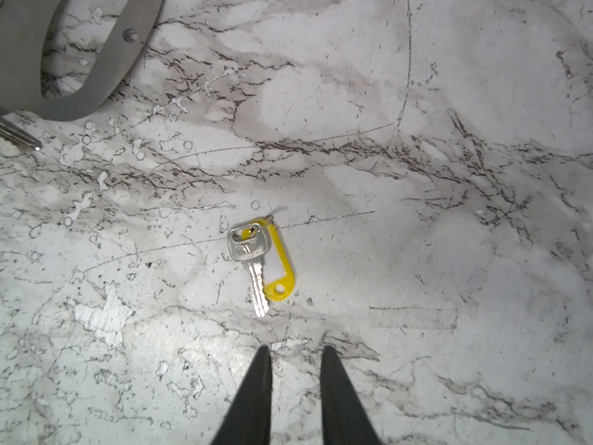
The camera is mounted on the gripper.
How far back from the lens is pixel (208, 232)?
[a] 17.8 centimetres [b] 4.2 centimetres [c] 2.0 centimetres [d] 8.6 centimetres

[a] 17.8 centimetres

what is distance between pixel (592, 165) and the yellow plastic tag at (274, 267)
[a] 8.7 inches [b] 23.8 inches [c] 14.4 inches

[a] 8.7 inches

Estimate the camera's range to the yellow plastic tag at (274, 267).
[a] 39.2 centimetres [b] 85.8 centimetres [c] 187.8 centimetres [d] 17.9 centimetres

[d] 17.9 centimetres

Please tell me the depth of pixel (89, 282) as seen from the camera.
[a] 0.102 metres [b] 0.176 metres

[b] 0.176 metres

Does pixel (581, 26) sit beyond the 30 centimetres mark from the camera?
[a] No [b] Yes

[a] No

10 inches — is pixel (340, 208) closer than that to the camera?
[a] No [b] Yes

[b] Yes

